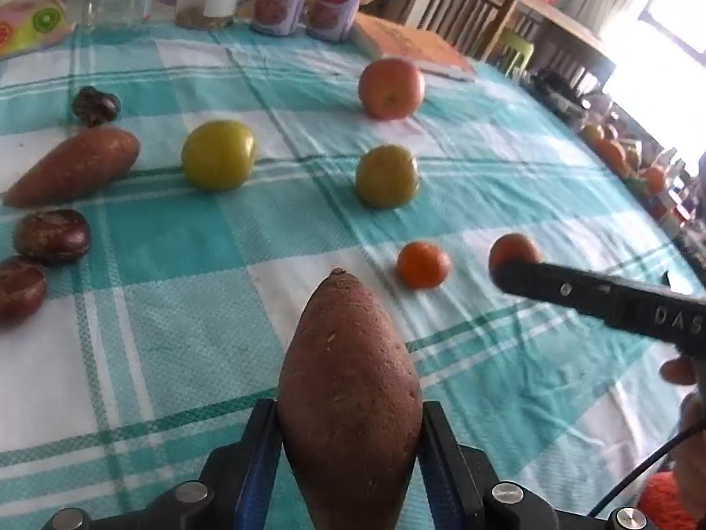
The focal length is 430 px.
If the orange fruit at pixel x=421, y=263 shifted slightly right in the frame, would the horizontal distance between the orange fruit at pixel x=421, y=263 and the dark brown round fruit at pixel x=58, y=235 shrink?
no
Tap the orange fruit at pixel x=421, y=263 on its side nearest the dark brown round fruit at pixel x=58, y=235. Does it scoot right or left as the camera sees it?
right
To stretch a string straight from the camera to one object, which needs the shorter string, the dark brown round fruit at pixel x=58, y=235 or the orange fruit at pixel x=421, y=263?
the dark brown round fruit
If a sonar at the camera pinged, whose echo would come back first, the dark brown round fruit at pixel x=58, y=235 or the orange fruit at pixel x=421, y=263?
the dark brown round fruit
